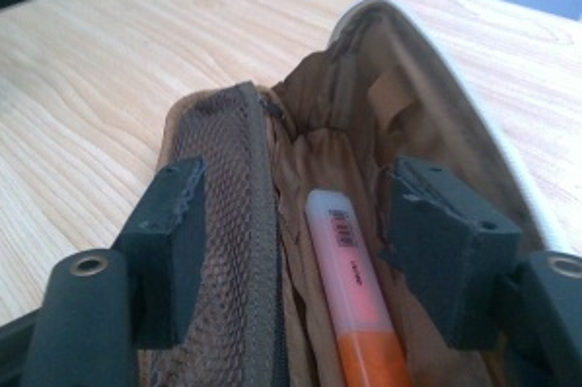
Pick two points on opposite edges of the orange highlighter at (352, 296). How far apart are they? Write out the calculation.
Physical size ≈ 2.4 cm
Edges: (327, 303), (380, 290)
Apparent size = √((380 - 327)² + (303 - 290)²) = 55 px
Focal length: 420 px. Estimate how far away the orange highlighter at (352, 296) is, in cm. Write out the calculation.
Depth = focal length · physical size / apparent size = 420 · 2.4 / 55 = 18.3 cm
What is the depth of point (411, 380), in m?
0.161
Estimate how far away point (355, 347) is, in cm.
17.1
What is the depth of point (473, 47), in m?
0.362
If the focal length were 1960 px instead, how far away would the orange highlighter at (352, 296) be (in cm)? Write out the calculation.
Depth = focal length · physical size / apparent size = 1960 · 2.4 / 55 = 85.5 cm
